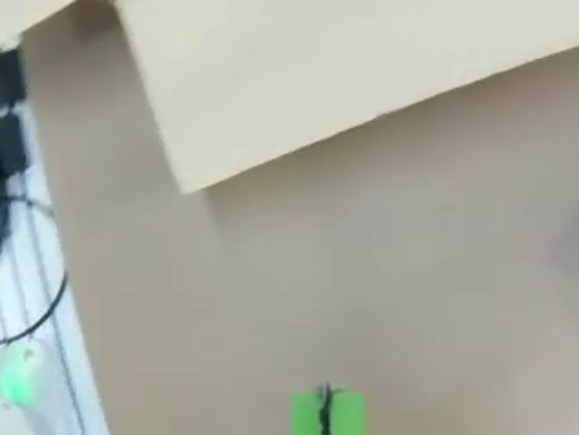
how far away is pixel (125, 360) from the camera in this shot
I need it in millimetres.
Roughly 446 millimetres.
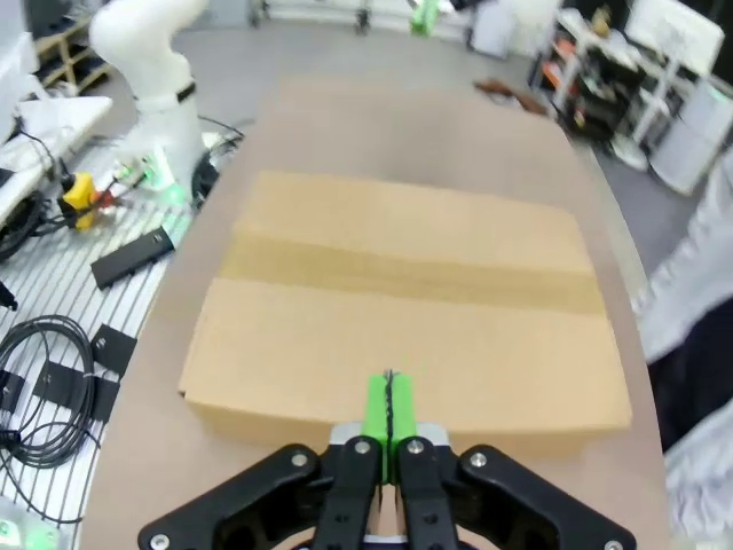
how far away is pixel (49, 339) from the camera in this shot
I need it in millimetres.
Roughly 511 millimetres.
